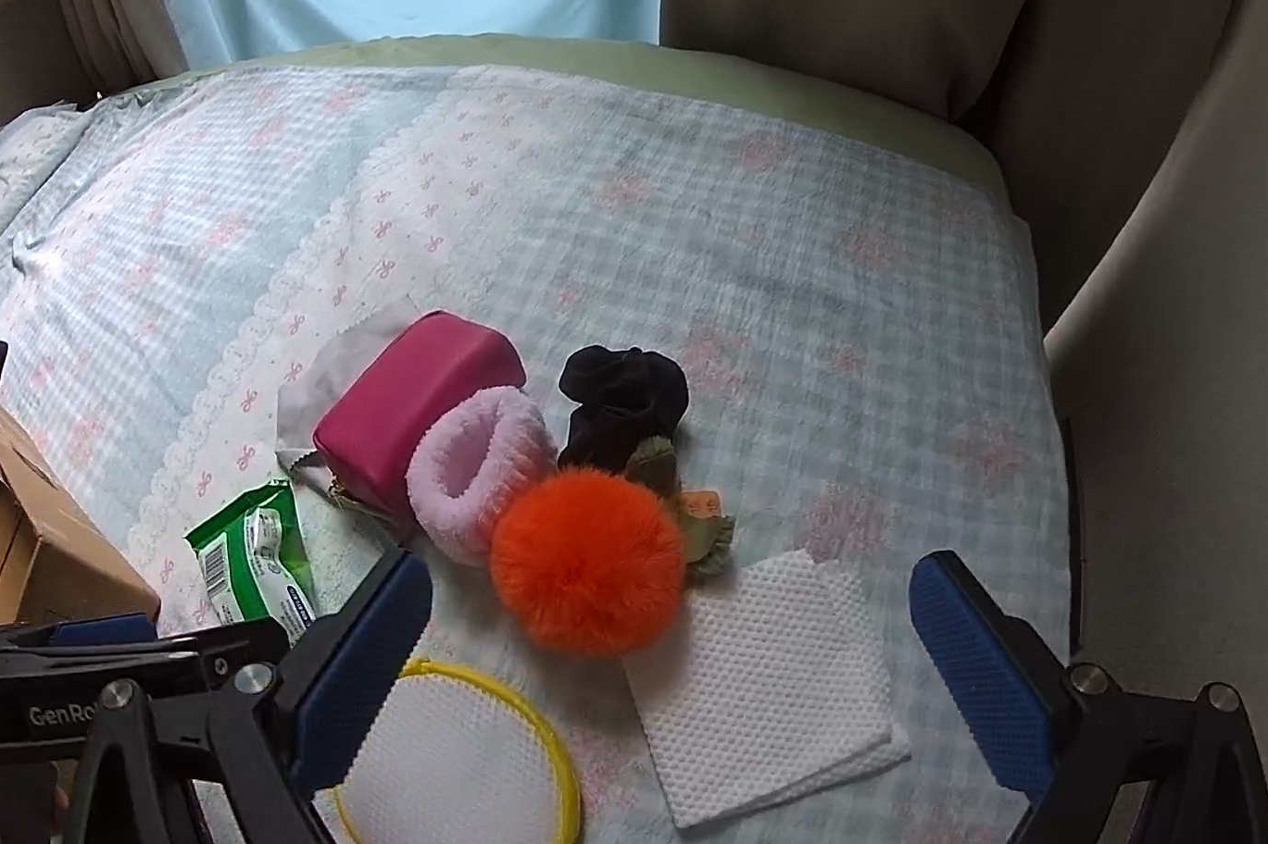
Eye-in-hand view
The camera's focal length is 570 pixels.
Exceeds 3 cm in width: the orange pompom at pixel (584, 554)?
yes

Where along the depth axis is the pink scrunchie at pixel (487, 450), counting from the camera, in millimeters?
approx. 234 mm

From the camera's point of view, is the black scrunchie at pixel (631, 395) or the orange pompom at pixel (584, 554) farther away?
the black scrunchie

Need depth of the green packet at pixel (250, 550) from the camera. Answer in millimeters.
approx. 204 mm

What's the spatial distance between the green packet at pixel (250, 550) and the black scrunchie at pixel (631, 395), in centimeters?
approx. 19.5 cm

